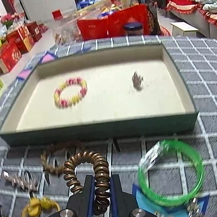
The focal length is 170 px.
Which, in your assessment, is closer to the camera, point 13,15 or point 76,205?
point 76,205

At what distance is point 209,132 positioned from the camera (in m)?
0.20

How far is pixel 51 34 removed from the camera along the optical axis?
2.77 m

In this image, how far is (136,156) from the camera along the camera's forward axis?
198mm

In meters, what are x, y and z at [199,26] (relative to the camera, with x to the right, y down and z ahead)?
(0.908, -0.872, 1.421)

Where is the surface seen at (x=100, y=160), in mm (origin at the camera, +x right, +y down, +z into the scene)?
(-6, 39, 127)

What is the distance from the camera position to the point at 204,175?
16.3 centimetres

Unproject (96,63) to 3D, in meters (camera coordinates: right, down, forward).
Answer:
(-0.026, -0.099, 0.362)

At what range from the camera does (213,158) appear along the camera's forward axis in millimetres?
174

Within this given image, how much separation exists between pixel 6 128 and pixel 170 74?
303 millimetres

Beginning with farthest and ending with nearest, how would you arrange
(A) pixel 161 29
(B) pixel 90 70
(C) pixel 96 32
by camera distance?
1. (A) pixel 161 29
2. (C) pixel 96 32
3. (B) pixel 90 70

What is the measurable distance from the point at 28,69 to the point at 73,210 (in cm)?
45.9

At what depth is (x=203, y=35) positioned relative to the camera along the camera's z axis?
1.46 m

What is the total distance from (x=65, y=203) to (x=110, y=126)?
10.6cm

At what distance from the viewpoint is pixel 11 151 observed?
0.24 meters

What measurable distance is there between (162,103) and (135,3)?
1.04 metres

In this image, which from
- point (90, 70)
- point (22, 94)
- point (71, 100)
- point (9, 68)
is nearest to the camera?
point (71, 100)

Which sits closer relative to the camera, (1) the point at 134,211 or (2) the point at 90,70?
(1) the point at 134,211

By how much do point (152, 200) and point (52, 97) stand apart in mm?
251

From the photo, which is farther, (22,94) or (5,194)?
(22,94)

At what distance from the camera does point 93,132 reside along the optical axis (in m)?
0.21

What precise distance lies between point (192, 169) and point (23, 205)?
0.693 ft

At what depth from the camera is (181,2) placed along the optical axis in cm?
163.7
